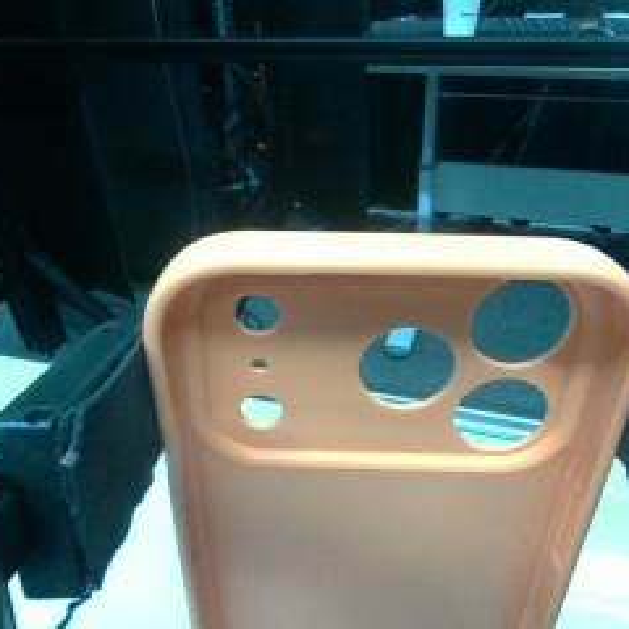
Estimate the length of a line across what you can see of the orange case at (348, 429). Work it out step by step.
Actual size ≈ 7.0 cm
Opposite edges: (163, 429), (622, 429)
Size in the image = 622 - 163 = 459 px
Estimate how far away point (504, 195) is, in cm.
159.1
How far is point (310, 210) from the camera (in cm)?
217.6
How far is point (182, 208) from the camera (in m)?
1.442
